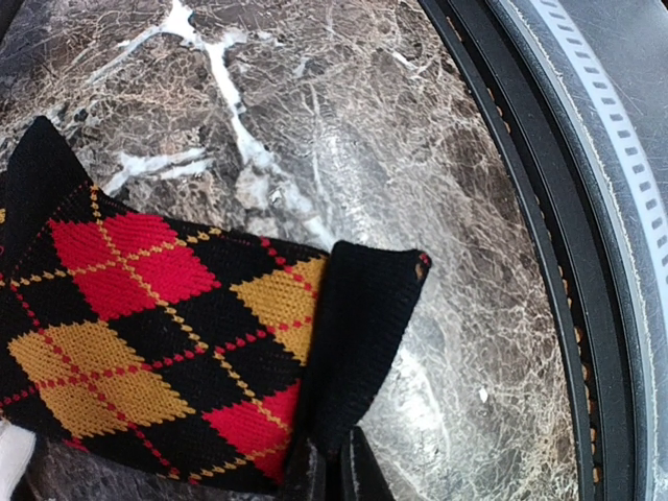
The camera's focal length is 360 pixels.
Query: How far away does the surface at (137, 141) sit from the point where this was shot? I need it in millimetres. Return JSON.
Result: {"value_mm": 106}
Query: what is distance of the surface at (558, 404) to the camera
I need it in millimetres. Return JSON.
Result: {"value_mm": 115}
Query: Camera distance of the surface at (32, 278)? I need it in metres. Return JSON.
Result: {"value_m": 0.081}
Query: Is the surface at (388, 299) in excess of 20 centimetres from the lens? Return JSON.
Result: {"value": false}
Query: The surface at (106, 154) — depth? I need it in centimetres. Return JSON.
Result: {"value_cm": 10.3}
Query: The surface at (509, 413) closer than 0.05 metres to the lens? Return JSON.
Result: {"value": false}
